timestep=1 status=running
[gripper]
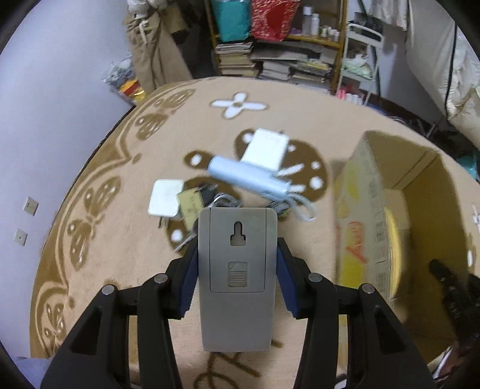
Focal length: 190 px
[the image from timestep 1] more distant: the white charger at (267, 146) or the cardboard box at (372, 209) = the white charger
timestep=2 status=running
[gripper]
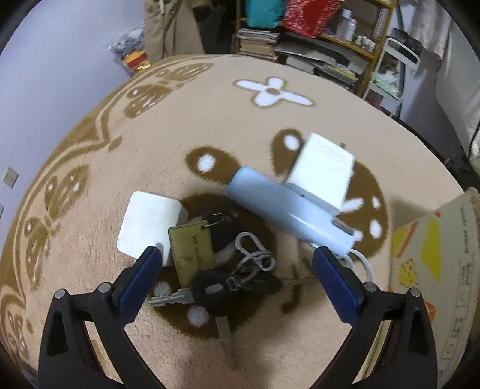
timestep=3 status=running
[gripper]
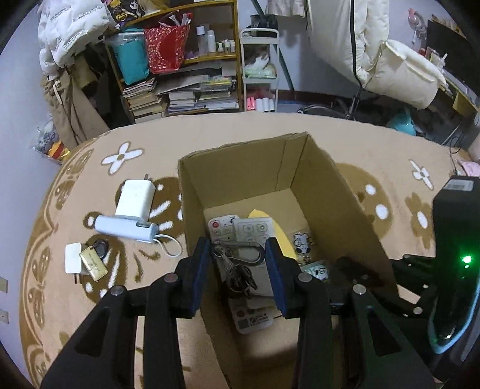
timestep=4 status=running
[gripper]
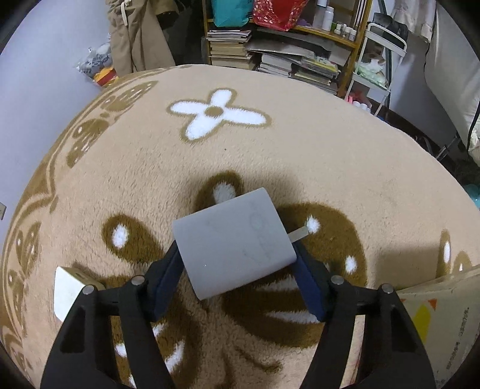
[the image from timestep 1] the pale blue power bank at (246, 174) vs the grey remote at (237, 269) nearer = the grey remote
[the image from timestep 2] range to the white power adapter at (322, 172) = 14 cm
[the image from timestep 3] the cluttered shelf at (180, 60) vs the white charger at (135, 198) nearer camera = the white charger
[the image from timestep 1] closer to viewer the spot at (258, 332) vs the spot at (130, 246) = the spot at (258, 332)
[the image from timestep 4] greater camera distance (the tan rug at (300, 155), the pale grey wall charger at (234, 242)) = the tan rug
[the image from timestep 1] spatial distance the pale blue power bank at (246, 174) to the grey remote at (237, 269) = 15 cm
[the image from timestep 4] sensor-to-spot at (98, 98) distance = 26 cm
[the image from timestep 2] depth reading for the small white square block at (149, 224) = 12 cm
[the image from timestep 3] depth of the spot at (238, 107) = 102 cm
